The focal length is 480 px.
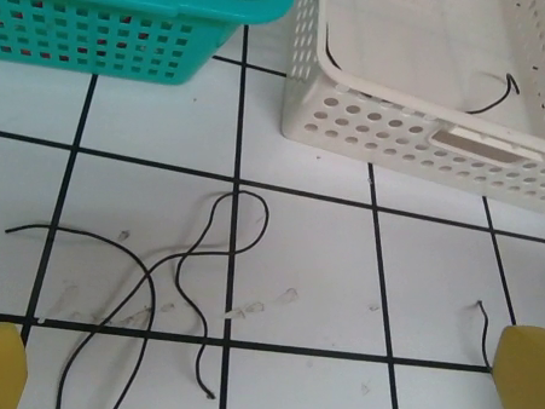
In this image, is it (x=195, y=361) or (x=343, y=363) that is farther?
(x=343, y=363)

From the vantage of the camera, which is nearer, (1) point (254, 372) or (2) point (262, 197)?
(1) point (254, 372)

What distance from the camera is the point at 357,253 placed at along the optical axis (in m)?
0.31

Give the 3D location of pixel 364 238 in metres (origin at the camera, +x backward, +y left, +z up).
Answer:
(-0.320, -0.060, -0.022)

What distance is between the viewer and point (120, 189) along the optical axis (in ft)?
0.90

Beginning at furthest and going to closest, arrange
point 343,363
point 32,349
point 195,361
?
point 343,363
point 195,361
point 32,349

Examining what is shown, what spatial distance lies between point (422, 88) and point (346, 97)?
0.16 metres

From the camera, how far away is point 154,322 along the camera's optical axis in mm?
250

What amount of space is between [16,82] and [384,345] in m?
0.27

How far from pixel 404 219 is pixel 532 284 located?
108 millimetres

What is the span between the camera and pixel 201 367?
0.25 metres

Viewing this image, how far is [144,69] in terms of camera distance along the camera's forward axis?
0.29m

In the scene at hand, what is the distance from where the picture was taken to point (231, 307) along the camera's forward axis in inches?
10.53

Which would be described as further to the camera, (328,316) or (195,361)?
(328,316)

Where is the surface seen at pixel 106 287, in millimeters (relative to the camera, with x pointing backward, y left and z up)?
(-248, 86, -43)

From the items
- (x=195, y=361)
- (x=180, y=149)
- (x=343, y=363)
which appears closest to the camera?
(x=195, y=361)

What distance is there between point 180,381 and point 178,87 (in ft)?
0.61

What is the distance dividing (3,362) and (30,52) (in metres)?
0.24

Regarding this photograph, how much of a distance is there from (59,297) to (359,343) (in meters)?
0.17

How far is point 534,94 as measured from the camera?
44.3 centimetres

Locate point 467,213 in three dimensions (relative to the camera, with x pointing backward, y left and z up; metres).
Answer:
(-0.363, -0.145, -0.006)

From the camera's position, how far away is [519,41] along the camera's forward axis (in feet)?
1.56

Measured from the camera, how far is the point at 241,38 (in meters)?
0.36
